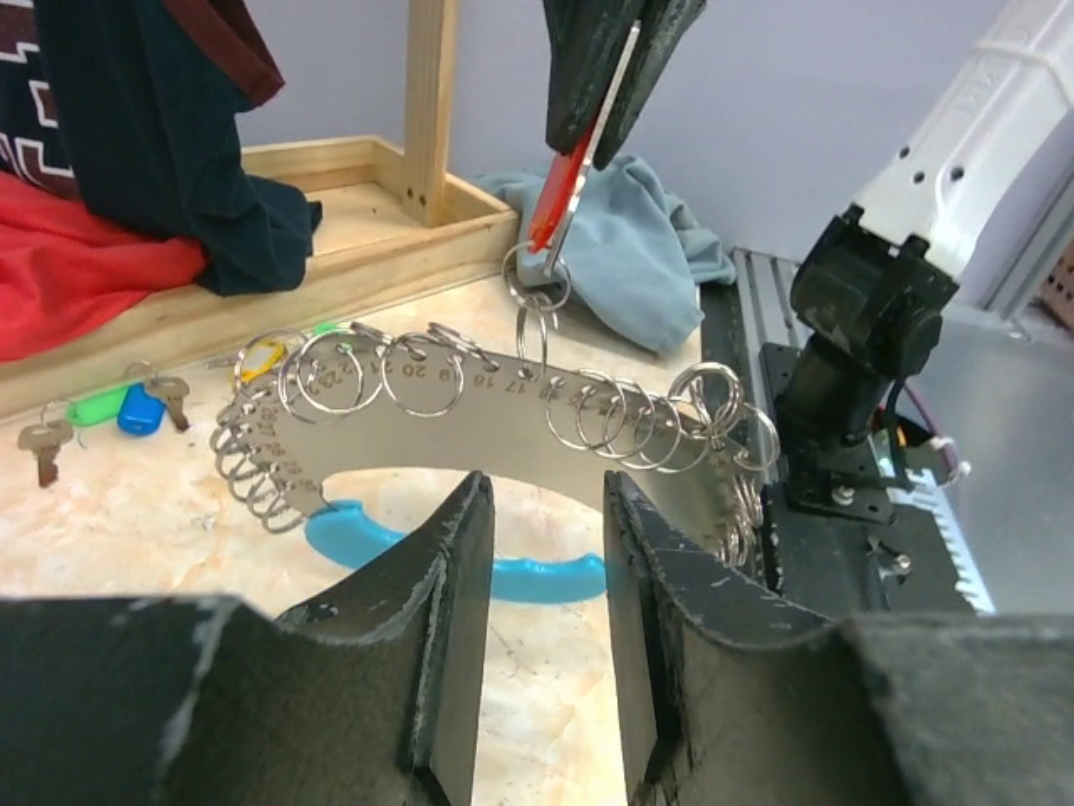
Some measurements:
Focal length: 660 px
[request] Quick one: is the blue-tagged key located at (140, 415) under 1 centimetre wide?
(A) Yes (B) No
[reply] (B)
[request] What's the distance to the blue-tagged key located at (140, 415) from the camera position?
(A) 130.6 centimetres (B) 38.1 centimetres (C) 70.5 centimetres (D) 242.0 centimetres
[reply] (B)
